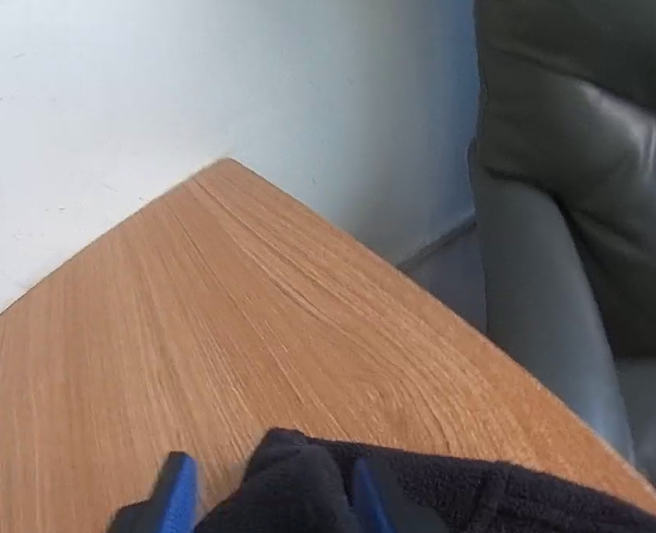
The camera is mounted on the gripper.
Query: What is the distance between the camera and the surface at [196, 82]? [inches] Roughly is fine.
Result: 17in
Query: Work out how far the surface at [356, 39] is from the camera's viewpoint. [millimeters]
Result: 479mm
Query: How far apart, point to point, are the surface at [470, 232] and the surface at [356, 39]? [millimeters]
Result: 295mm
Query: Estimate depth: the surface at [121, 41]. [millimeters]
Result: 393mm
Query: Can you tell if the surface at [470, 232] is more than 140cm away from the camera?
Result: No
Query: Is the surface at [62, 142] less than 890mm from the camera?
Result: Yes
